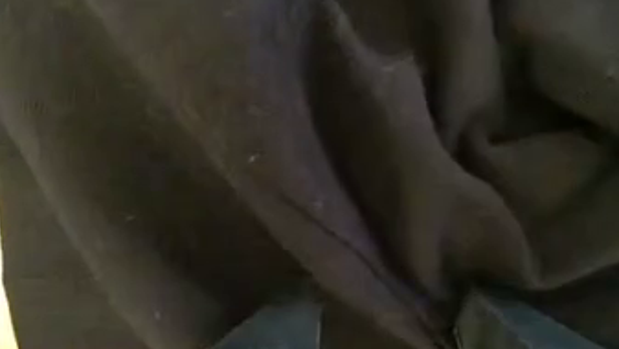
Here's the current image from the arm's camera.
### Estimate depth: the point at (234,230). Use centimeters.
11.2 centimeters

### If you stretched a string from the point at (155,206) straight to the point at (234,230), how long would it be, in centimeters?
1.6 centimeters

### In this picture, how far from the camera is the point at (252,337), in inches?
3.1 inches

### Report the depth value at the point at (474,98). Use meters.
0.100 meters

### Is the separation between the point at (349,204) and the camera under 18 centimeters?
yep

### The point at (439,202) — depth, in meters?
0.100 meters

